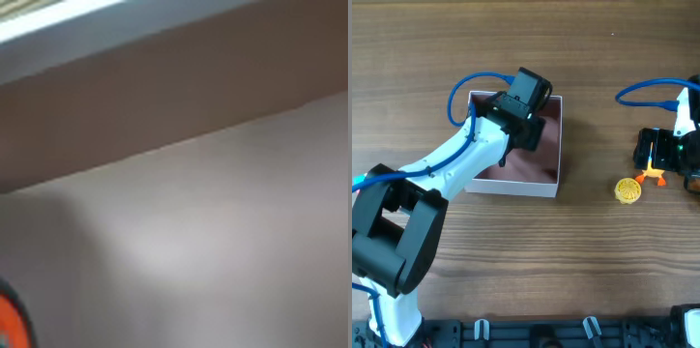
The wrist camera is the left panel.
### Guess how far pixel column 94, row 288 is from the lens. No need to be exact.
15 cm

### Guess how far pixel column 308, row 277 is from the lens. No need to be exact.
14 cm

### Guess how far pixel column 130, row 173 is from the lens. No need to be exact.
15 cm

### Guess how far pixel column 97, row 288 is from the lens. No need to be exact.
15 cm

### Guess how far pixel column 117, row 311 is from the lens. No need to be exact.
15 cm

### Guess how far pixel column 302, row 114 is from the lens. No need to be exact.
15 cm

